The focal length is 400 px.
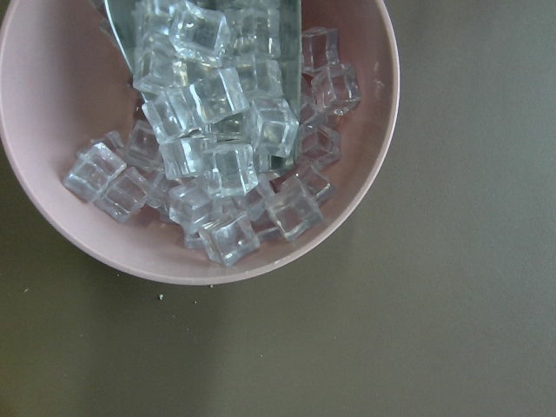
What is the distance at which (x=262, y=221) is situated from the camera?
22.3 cm

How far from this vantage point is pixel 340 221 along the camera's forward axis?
19.5cm

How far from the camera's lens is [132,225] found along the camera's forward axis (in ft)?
0.792

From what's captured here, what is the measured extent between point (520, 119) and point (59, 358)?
379 mm

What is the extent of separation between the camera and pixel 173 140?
208 millimetres

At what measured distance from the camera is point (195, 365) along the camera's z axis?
29.2 centimetres

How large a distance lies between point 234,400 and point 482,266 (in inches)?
8.05

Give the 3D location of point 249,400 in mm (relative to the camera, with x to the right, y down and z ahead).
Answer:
(-21, 141, 292)

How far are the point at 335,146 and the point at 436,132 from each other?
0.091 meters

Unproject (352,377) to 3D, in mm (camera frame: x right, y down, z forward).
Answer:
(53, 124, 291)

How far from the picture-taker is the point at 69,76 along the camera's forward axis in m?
0.237

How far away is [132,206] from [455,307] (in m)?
0.233

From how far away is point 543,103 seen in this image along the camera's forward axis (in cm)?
29.2

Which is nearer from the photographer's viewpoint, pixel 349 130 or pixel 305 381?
pixel 349 130

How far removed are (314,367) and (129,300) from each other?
14.3cm

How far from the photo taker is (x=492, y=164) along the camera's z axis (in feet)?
0.957

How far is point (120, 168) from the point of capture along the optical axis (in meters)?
0.230

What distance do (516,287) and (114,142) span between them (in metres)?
0.294

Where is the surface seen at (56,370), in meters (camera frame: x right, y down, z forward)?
(-0.163, 0.120, 0.293)

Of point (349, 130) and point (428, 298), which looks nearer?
point (349, 130)

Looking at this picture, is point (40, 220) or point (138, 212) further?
point (40, 220)
